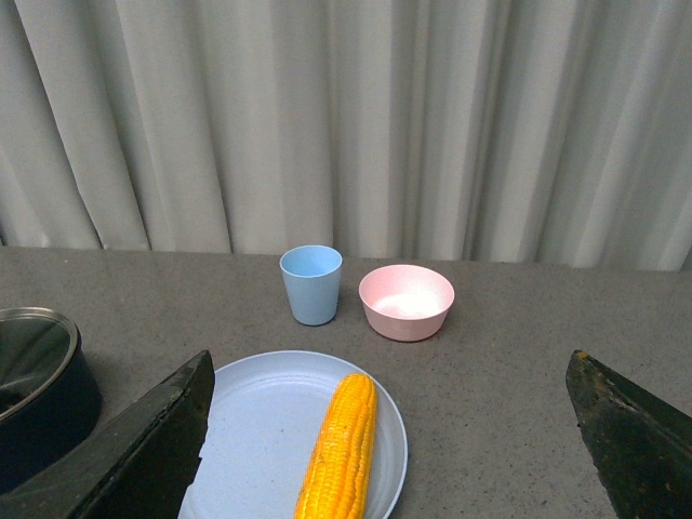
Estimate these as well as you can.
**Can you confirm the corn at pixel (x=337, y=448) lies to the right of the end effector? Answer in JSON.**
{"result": false}

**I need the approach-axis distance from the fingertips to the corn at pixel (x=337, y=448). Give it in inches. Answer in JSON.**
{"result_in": 5.8}

